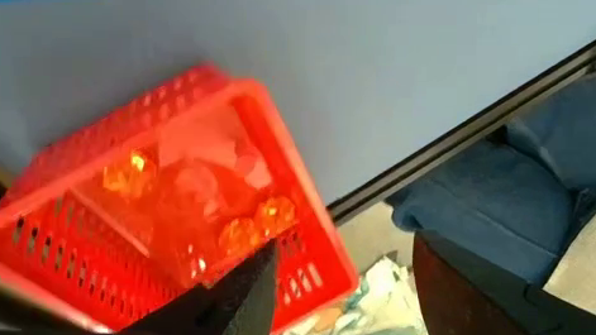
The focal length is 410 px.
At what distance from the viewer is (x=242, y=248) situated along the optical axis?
0.805 feet

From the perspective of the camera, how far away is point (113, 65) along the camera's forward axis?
172 mm

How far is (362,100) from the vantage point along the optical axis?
9.05 inches

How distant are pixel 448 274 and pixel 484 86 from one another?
0.682 feet

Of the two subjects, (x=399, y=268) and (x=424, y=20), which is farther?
(x=399, y=268)

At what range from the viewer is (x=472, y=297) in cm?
7.3

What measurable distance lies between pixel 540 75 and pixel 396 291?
5.539ft

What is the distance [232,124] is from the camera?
7.94 inches

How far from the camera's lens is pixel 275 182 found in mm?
233

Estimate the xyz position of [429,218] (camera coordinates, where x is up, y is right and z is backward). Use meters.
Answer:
(-0.074, 0.191, -0.593)

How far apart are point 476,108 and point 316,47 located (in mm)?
127

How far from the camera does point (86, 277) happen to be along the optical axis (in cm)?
17.9

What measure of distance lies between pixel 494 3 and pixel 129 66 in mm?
188

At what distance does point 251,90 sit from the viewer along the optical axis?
0.438 ft

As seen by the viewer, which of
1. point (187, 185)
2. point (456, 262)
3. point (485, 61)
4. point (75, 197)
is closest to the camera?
point (456, 262)

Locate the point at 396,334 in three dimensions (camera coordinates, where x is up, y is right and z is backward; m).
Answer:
(-0.704, 0.415, -1.704)

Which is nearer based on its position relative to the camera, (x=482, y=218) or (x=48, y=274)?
(x=48, y=274)
